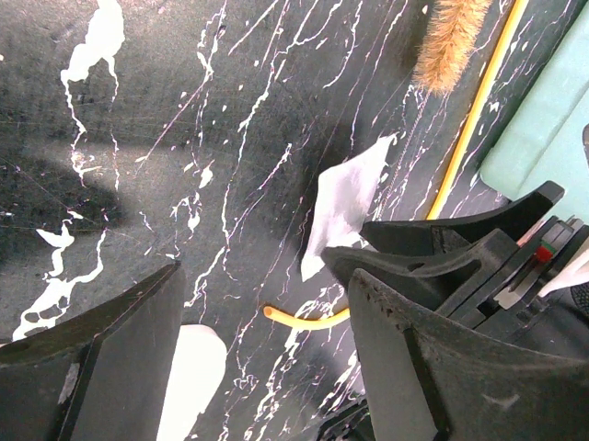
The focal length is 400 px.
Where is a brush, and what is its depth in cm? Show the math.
Position in the image: (438, 62)
Endpoints: (428, 32), (471, 50)
Size in pixels = sqrt((471 - 428)**2 + (50 - 32)**2) = 47 px
Actual size ~ 2.5 cm
Distance = focal length * actual size / size in pixels = 400 * 2.5 / 47 = 21.3 cm
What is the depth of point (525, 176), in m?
0.343
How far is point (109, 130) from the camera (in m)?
0.134
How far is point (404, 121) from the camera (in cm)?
25.2
